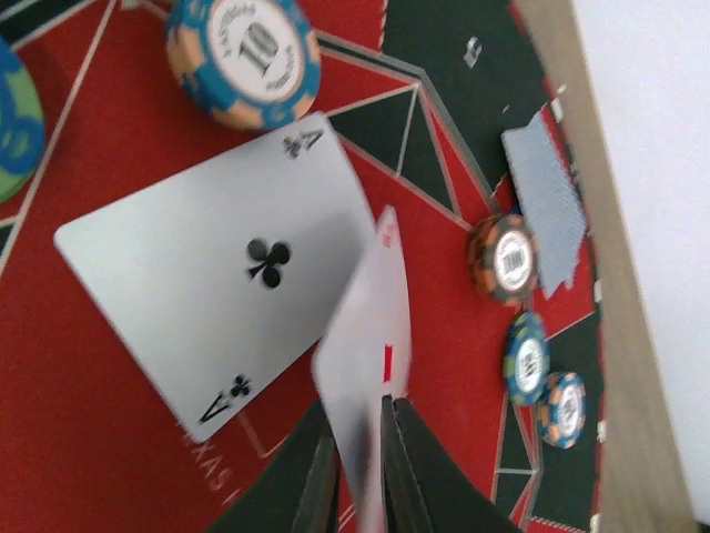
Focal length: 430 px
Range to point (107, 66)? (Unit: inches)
3.9 inches

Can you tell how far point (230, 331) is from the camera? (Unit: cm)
11.5 centimeters

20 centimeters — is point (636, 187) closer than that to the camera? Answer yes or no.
no

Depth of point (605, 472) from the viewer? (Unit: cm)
30.4 centimeters

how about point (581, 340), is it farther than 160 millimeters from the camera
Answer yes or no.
yes

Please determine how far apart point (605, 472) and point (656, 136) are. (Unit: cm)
25.4 centimeters

